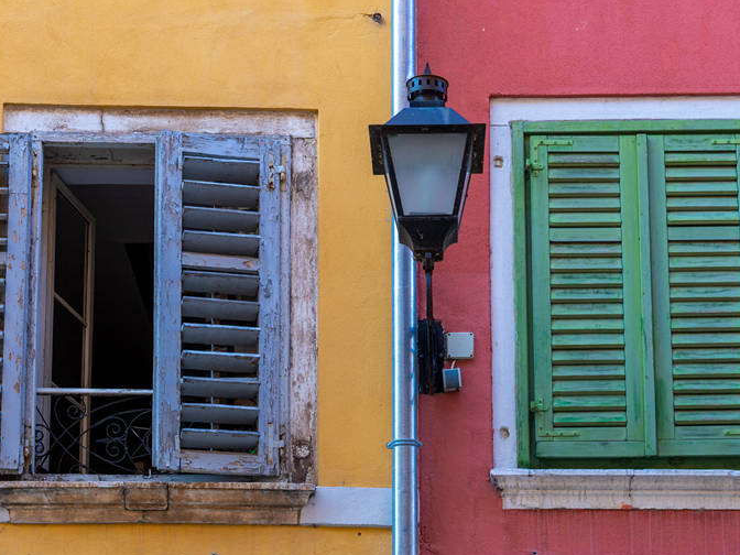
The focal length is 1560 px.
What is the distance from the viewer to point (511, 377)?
21.4 feet

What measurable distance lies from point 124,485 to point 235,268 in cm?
99

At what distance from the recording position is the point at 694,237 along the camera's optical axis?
262 inches

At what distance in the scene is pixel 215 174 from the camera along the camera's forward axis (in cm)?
655

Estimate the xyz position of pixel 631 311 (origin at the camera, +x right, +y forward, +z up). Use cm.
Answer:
(110, 658, -14)

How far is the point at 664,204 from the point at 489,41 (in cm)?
104

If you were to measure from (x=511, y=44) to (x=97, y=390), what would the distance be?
233cm

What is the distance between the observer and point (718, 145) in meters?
6.73

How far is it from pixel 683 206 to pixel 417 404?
1.43 meters

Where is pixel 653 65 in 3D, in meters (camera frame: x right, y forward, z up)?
(1.23, 6.81, 0.92)

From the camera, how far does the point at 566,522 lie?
20.9ft

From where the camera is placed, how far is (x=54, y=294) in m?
6.81

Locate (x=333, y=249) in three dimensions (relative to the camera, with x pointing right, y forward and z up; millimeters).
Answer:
(-155, 6560, 118)

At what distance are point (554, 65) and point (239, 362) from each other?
1893 mm

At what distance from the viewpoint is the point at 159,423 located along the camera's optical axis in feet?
20.5

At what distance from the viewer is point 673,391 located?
6517 millimetres

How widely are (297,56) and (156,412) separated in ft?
5.45

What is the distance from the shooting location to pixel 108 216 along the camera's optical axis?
26.7ft
